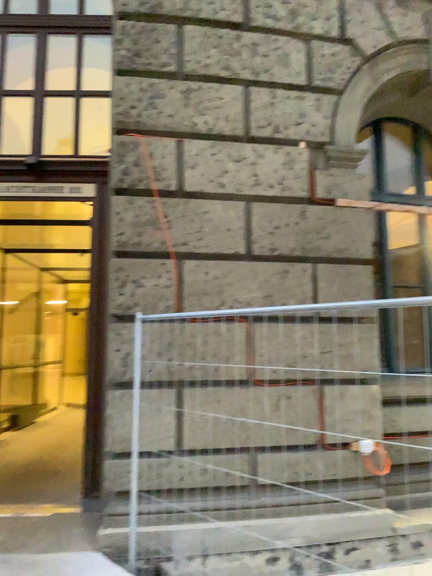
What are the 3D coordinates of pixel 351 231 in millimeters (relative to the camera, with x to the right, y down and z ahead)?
(1152, -424, 4059)

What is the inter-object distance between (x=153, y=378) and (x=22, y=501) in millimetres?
1822

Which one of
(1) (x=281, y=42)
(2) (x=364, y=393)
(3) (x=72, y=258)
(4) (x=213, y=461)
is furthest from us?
(3) (x=72, y=258)

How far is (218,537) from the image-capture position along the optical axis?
3285mm

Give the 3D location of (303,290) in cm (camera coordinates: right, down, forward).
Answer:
(73, 7, 396)

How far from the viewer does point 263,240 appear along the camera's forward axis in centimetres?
397

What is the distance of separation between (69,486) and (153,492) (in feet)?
4.58

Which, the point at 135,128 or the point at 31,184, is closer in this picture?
the point at 135,128

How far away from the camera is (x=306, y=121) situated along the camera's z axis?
4.22 m

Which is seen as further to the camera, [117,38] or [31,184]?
[31,184]

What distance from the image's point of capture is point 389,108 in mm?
4770

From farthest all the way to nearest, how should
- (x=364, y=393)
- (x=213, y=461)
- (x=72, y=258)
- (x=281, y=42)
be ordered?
(x=72, y=258), (x=281, y=42), (x=364, y=393), (x=213, y=461)

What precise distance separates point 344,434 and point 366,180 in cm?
214

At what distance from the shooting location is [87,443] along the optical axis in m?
3.97

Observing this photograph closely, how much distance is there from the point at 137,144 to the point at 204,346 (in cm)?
172

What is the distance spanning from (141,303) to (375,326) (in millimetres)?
1910

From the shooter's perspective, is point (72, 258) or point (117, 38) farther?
point (72, 258)

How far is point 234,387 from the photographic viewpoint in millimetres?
3607

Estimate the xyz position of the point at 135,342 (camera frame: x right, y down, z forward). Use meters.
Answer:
(-0.55, 0.41, 3.28)

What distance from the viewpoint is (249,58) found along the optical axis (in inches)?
164

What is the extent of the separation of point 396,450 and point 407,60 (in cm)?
354

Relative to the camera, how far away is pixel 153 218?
383 centimetres

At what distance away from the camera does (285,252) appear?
3988 millimetres
